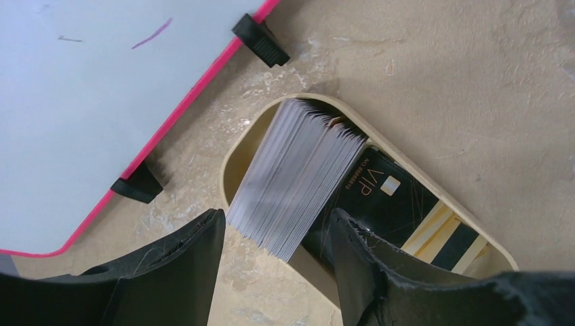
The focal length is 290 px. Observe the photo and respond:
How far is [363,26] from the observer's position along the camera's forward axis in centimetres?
18.4

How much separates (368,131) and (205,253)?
0.328ft

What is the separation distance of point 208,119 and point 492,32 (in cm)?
19.6

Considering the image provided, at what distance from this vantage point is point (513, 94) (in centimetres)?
17.4

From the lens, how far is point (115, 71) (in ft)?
0.55

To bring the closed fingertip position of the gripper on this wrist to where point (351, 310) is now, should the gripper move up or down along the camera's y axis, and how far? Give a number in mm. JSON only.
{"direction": "down", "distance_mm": 24}

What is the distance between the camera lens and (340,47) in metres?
0.19

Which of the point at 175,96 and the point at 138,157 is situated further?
the point at 138,157

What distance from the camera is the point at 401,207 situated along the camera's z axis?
18.7 cm

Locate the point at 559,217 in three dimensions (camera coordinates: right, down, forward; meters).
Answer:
(0.172, 0.033, 0.185)

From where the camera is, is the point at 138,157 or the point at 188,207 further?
the point at 188,207

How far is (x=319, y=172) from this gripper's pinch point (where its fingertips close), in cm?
3.1

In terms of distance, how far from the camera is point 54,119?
18.2cm

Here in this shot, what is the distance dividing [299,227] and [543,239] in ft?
0.54

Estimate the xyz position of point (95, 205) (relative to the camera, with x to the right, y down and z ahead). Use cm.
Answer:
(-16.5, 3.3, 24.3)

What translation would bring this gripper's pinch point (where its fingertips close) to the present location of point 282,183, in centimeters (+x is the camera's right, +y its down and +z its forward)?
(0.3, -1.6, 1.2)

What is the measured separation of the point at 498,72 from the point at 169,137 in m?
0.24

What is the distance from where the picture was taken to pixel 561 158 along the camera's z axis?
0.579ft

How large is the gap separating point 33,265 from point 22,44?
0.950ft

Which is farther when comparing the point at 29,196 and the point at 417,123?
the point at 29,196

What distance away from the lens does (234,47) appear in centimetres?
17.1

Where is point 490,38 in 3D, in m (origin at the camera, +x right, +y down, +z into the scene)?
(0.117, -0.075, 0.169)

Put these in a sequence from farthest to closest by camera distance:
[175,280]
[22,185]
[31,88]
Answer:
[22,185]
[31,88]
[175,280]

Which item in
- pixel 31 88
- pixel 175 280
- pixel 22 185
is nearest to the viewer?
pixel 175 280

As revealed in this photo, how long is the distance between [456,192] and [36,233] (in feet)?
1.13

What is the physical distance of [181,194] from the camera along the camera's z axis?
0.823 feet

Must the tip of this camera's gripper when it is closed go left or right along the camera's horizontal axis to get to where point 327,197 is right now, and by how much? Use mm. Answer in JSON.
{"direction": "right", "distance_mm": 27}
